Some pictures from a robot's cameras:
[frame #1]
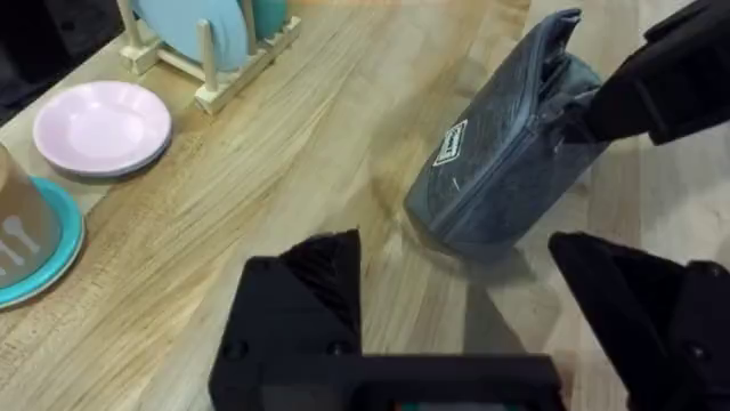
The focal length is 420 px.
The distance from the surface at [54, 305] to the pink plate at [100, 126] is 121 mm.
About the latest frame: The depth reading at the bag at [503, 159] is 238 mm.
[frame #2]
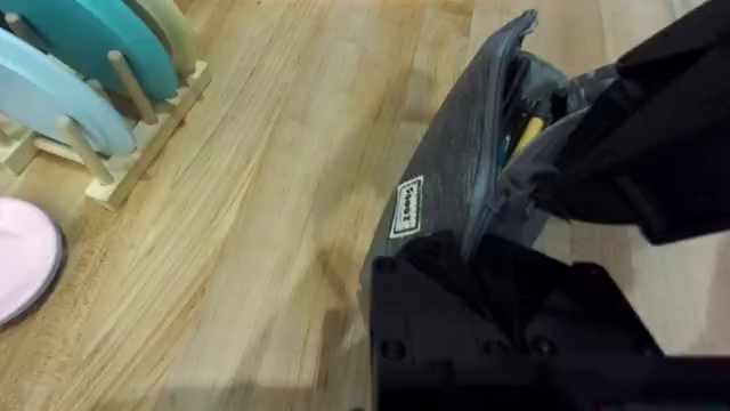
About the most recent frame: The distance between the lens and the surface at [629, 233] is 305 mm.
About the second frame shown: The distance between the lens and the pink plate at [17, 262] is 227 mm.
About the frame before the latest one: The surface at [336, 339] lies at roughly 109 mm from the camera.
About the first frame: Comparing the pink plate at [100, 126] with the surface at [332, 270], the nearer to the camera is the surface at [332, 270].
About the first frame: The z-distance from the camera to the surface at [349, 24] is 402 mm.
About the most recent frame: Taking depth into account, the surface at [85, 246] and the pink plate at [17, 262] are 32 mm apart.
